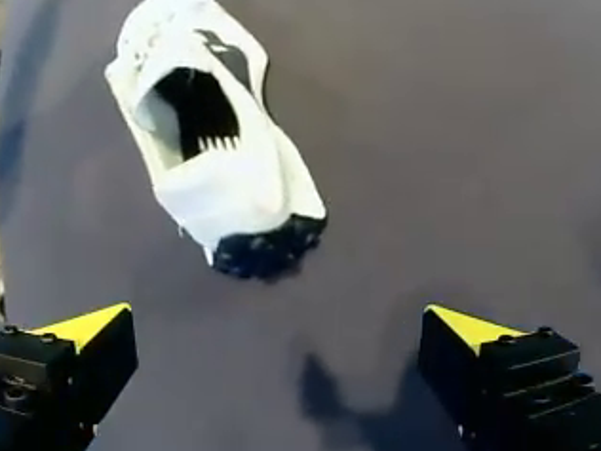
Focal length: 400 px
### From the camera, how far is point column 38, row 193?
15.3 inches

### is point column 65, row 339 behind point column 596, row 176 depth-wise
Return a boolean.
false

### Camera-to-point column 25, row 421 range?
2.2 inches

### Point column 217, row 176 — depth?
7.5 inches

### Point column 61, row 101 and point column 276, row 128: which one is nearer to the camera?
point column 276, row 128

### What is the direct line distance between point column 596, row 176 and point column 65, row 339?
12.1 inches

